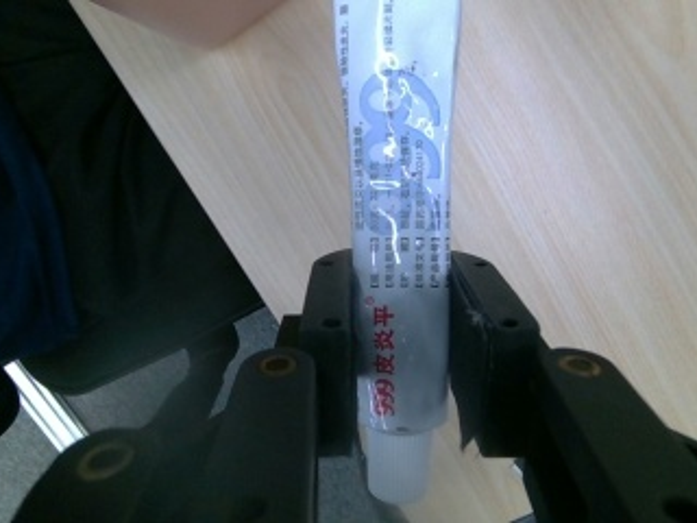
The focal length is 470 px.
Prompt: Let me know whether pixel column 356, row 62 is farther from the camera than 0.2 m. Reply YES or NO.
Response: NO

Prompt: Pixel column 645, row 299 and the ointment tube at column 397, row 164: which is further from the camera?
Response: Pixel column 645, row 299

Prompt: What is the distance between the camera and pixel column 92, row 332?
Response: 0.378 m

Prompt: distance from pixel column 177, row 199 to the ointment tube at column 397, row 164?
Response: 0.270 m

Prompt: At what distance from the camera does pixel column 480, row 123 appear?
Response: 0.231 m

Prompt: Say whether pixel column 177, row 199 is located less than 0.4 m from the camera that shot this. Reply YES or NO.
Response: YES

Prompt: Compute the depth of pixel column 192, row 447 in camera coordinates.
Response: 0.063 m

